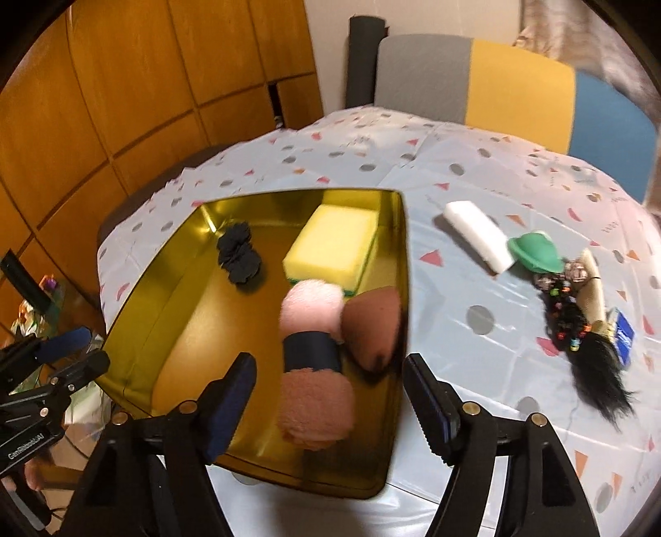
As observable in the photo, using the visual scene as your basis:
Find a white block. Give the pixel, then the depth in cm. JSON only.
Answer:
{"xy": [479, 236], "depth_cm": 23.2}

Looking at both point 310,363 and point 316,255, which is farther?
point 316,255

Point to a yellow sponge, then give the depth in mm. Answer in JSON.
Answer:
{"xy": [331, 248], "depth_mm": 233}

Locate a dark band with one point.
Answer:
[314,364]

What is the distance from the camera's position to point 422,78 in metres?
0.630

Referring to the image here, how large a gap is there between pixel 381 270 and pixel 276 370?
0.139m

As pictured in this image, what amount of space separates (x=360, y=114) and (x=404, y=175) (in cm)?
47.4

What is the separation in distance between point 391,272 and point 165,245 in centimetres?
26.7

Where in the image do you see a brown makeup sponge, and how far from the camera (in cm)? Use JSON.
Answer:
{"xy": [372, 326], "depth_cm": 17.2}

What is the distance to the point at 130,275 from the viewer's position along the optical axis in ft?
1.074

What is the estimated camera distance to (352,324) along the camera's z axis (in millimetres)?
180

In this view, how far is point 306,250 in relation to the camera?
23.4 centimetres

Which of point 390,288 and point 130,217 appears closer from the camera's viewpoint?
point 390,288

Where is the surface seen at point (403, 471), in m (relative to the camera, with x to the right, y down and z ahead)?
(0.052, 0.128, 0.139)

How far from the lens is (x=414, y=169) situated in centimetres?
39.2

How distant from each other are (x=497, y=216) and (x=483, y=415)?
332 mm

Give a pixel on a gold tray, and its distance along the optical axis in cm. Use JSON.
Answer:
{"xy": [165, 289], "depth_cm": 27.0}

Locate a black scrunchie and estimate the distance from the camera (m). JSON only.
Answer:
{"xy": [240, 258], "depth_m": 0.260}

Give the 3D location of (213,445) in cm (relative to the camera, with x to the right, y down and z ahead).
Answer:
(-3.5, 4.7, 6.0)

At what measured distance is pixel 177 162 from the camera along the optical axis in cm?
72.3

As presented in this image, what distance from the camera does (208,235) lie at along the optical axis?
0.340 metres

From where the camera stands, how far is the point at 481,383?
0.555 ft

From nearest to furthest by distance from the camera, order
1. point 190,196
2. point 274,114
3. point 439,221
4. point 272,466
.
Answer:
1. point 272,466
2. point 439,221
3. point 190,196
4. point 274,114
